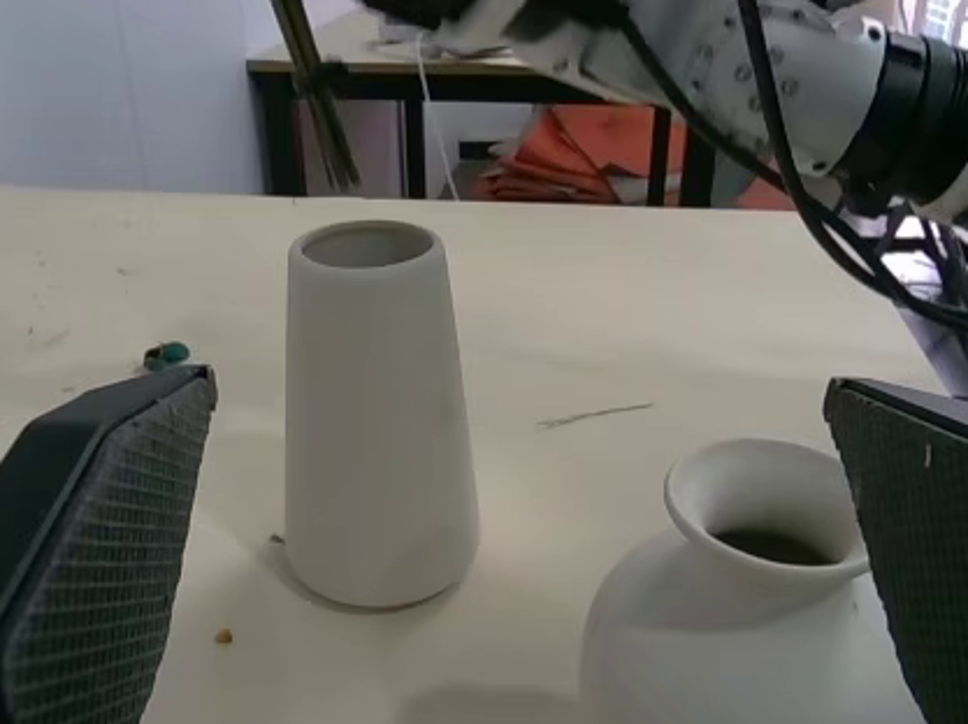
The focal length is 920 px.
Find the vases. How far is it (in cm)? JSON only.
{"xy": [379, 411], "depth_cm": 31.6}
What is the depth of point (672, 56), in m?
0.325
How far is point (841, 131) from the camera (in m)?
0.327
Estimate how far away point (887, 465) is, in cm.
9.1
